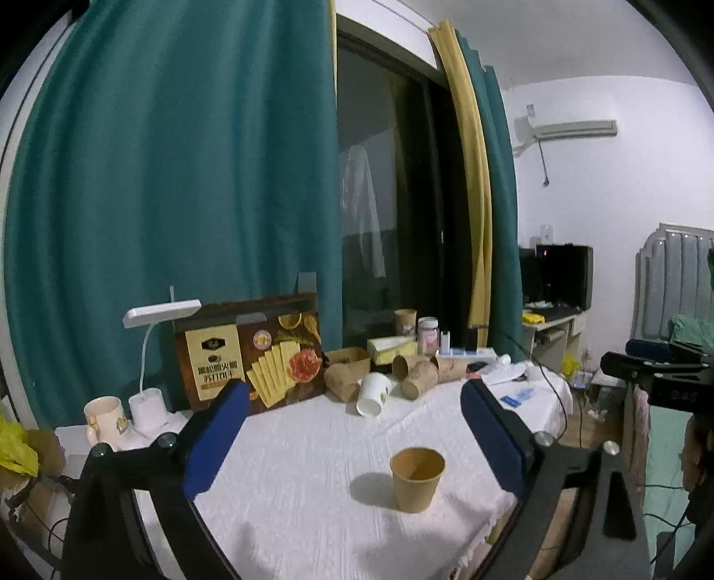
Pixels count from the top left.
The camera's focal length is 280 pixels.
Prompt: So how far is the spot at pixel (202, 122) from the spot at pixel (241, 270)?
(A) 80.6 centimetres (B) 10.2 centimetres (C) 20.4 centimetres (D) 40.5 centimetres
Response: D

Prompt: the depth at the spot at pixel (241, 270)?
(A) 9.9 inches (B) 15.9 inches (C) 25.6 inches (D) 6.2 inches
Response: C

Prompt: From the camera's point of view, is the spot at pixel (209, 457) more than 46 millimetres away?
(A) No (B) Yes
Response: B

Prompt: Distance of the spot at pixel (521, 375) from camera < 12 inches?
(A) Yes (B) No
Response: B

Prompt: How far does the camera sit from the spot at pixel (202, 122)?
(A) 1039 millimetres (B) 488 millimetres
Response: B

